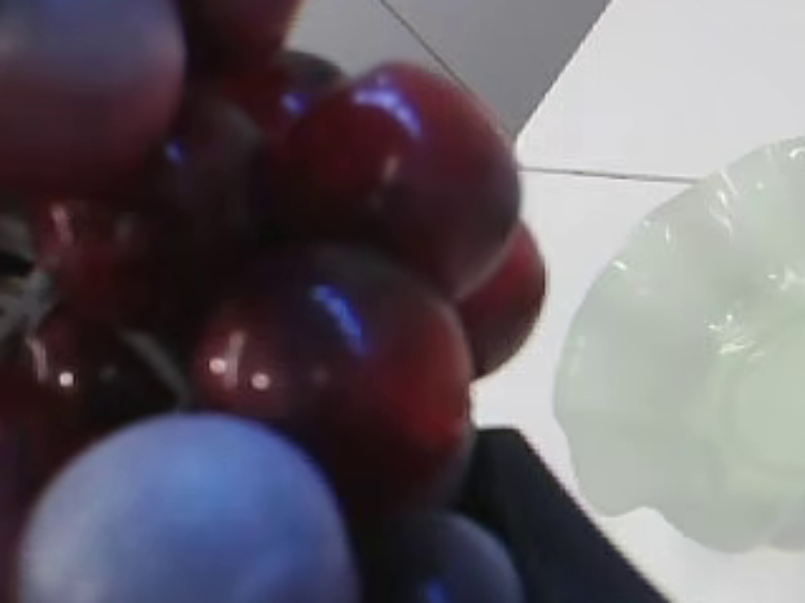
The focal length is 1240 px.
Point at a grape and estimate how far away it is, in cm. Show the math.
Pixel: (185, 558)
Endpoints: (21, 596), (354, 596)
Apparent span = 354 - 21 = 333 px
Physical span ~ 1.8 cm
Depth = focal length * physical span / apparent span = 1240 * 1.8 / 333 = 6.7 cm
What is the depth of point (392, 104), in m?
0.09
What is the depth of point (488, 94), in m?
1.38
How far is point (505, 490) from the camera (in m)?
0.10
